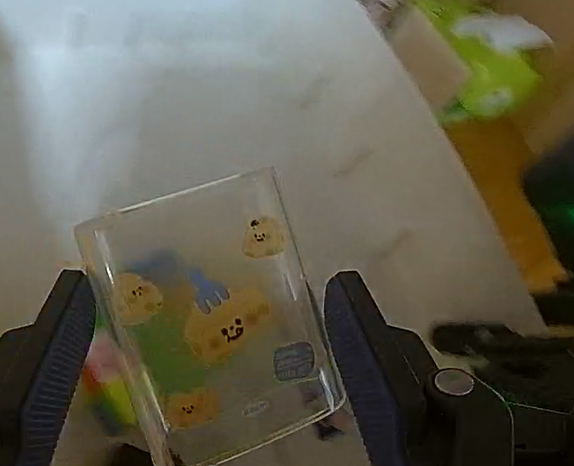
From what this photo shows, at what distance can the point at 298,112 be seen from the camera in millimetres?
356

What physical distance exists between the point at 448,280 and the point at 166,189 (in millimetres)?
167

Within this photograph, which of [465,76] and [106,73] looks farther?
[465,76]

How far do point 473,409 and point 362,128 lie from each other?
0.26 m

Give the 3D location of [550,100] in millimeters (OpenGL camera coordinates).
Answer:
(261, 116, -448)

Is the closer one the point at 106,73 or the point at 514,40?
the point at 106,73

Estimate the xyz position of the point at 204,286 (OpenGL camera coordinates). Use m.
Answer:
(-0.018, -0.012, -0.118)

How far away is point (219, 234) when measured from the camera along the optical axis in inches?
4.69

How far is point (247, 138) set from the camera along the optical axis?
0.33 meters

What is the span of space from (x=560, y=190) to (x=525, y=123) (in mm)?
366

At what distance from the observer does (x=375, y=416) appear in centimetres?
8.9

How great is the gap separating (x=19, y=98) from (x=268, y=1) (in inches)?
7.05

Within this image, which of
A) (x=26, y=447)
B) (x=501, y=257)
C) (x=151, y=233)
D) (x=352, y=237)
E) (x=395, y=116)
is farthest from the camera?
(x=352, y=237)

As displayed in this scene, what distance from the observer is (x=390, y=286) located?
31.4 centimetres

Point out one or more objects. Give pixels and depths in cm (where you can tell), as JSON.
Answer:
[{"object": "white bin", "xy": [153, 57], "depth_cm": 32.3}, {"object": "clear plastic holder", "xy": [206, 303]}]

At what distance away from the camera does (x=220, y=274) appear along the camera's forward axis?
0.12 metres

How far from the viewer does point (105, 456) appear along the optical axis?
0.21 metres

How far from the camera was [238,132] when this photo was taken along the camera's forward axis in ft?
1.07
